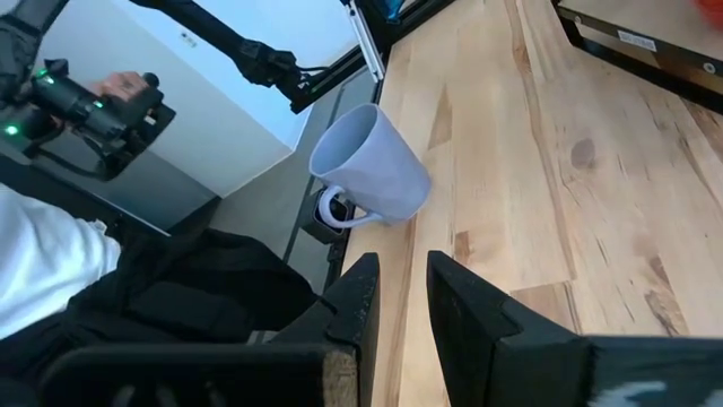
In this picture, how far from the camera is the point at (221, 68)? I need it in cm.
304 centimetres
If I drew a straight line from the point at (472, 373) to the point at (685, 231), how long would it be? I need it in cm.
21 centimetres
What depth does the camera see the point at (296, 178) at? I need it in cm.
305 centimetres
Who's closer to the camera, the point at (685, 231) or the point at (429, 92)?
The point at (685, 231)
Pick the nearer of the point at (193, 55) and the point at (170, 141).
The point at (193, 55)
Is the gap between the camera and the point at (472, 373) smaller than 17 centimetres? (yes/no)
Yes
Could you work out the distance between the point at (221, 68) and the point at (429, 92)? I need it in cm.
302 centimetres
